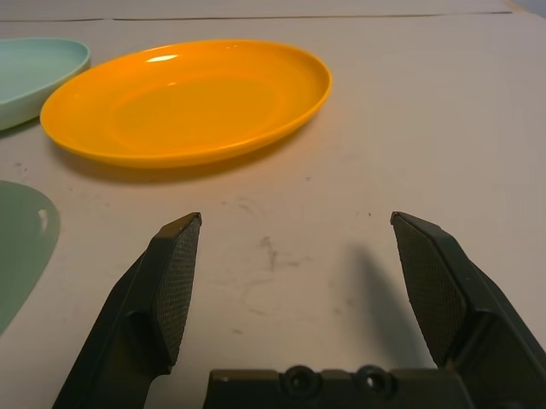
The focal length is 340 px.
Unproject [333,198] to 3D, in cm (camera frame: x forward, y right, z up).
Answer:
(20.2, 3.9, 0.4)

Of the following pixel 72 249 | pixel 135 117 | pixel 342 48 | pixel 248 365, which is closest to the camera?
pixel 248 365

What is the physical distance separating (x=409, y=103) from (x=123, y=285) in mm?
258

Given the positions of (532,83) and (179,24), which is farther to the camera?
(179,24)

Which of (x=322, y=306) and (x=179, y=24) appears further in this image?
(x=179, y=24)

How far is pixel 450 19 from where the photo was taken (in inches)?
15.86

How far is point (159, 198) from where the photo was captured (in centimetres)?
20.8

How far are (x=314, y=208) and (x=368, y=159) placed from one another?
55 millimetres

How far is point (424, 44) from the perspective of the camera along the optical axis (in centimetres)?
35.1

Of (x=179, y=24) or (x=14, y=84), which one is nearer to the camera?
(x=14, y=84)

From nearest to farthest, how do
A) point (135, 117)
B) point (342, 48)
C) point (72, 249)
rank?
point (72, 249), point (135, 117), point (342, 48)

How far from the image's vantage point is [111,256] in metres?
0.173

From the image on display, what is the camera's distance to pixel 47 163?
0.235m

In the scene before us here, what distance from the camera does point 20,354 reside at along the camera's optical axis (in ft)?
0.444

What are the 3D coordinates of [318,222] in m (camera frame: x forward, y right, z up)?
(0.190, 0.028, -0.010)

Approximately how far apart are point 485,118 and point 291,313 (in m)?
0.212

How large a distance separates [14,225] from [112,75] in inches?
6.14

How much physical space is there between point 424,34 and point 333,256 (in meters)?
0.325

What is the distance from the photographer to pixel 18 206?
7.84 inches

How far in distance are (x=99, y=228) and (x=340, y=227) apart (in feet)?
0.443

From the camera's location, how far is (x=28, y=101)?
0.245 metres

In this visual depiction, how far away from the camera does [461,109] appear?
0.258 meters

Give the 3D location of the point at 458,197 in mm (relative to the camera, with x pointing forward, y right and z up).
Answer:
(198, 113, 4)
